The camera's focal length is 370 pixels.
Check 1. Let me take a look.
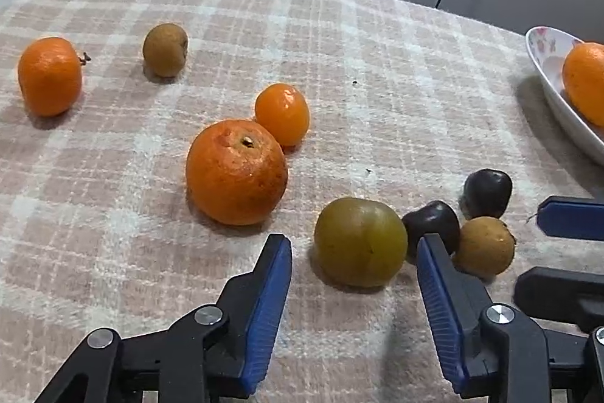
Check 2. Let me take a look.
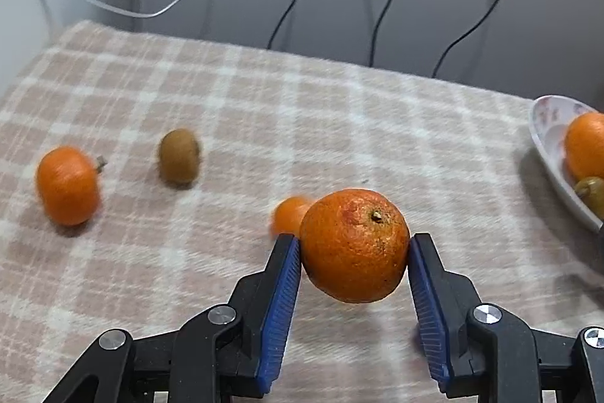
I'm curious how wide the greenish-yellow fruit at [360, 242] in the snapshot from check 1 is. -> Around 32 millimeters across.
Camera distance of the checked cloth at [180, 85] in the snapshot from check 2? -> 234 millimeters or so.
